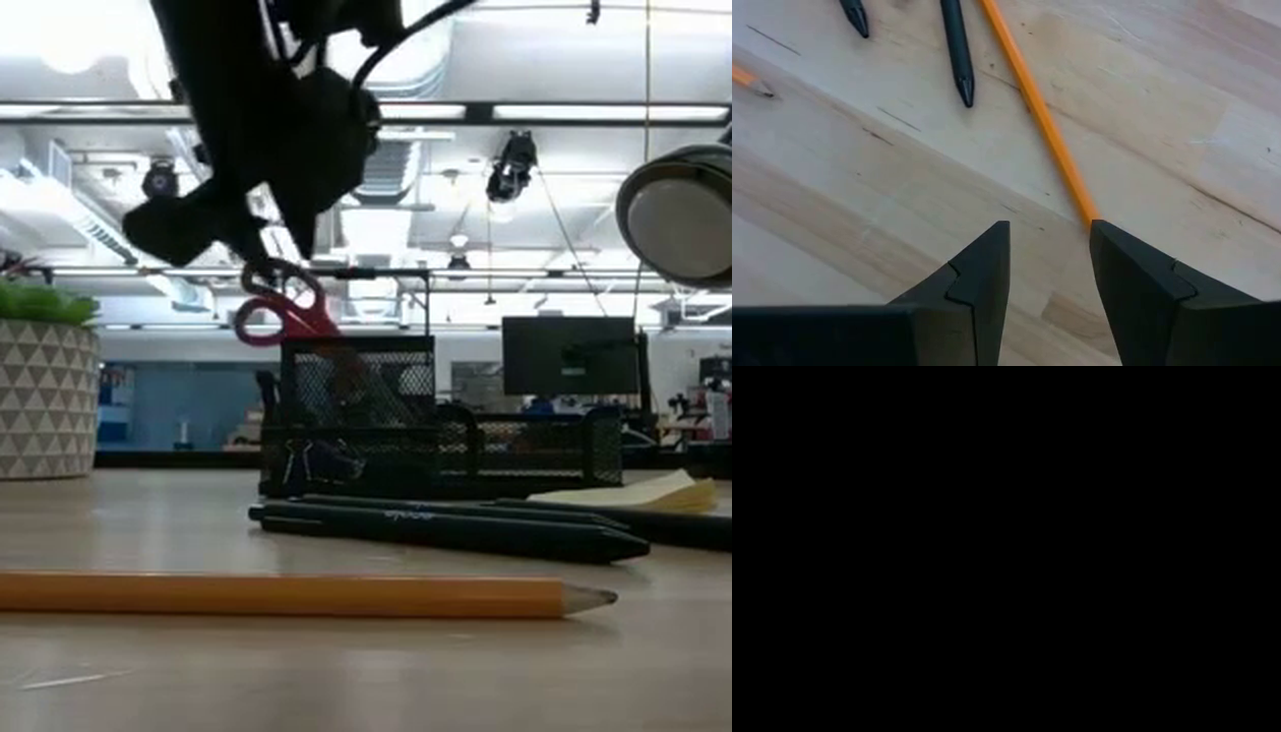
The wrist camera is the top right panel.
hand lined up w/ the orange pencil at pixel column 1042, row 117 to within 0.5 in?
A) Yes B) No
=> B
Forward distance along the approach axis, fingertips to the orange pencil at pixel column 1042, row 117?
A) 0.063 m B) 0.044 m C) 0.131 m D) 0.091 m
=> A
